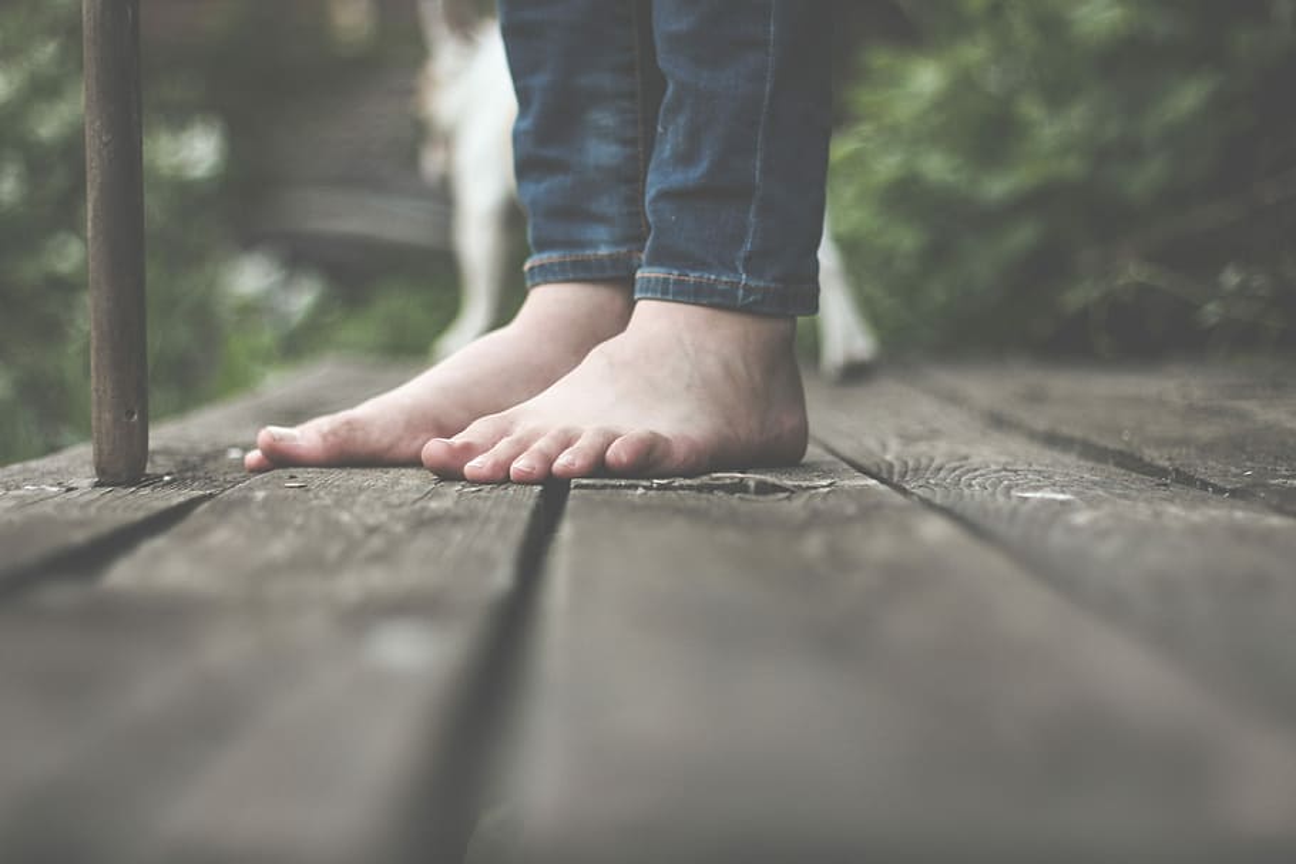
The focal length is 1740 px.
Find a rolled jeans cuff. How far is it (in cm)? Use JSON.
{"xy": [727, 292], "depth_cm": 93.4}
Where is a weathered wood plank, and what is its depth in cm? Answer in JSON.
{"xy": [339, 541], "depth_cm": 72.6}
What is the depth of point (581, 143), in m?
1.04
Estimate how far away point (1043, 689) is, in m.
0.58
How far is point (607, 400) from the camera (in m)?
0.92
